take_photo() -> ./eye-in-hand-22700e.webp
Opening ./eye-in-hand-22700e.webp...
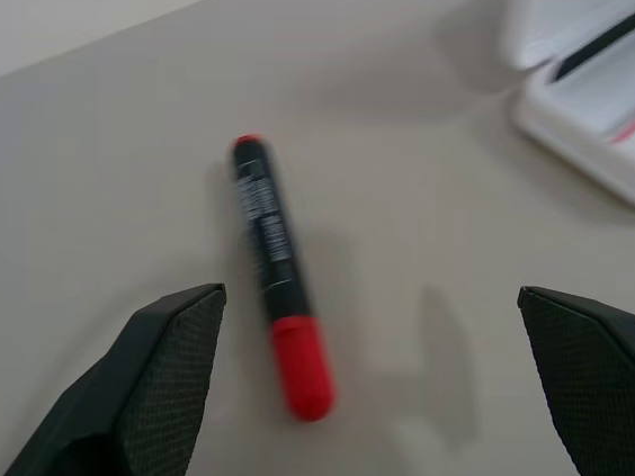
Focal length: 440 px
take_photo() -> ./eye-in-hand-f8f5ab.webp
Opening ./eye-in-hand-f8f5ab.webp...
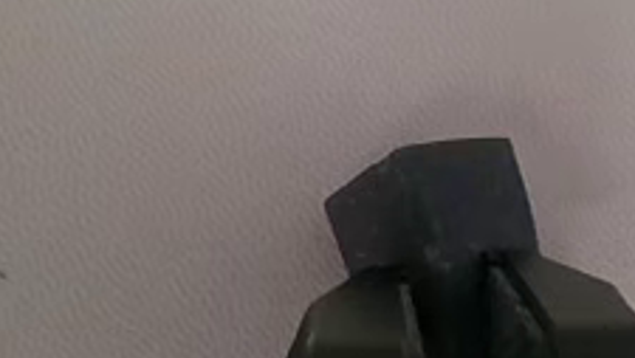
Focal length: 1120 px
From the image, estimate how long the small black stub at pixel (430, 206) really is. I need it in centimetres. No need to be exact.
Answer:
2 centimeters
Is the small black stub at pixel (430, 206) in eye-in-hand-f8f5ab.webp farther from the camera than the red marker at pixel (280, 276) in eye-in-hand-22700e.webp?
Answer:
no
